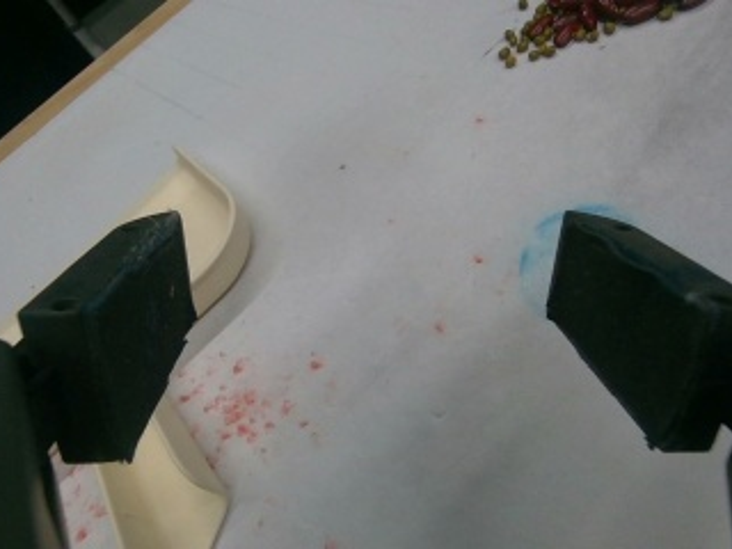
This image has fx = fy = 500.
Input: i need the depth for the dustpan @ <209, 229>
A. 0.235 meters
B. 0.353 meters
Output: A. 0.235 meters
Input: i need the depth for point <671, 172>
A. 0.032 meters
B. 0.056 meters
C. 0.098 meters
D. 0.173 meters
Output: D. 0.173 meters
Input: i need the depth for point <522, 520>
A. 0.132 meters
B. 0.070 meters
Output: A. 0.132 meters
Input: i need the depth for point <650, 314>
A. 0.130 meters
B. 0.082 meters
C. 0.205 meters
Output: B. 0.082 meters
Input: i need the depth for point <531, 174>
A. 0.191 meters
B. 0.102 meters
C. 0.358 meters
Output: A. 0.191 meters
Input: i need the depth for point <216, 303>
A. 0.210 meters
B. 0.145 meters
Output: A. 0.210 meters
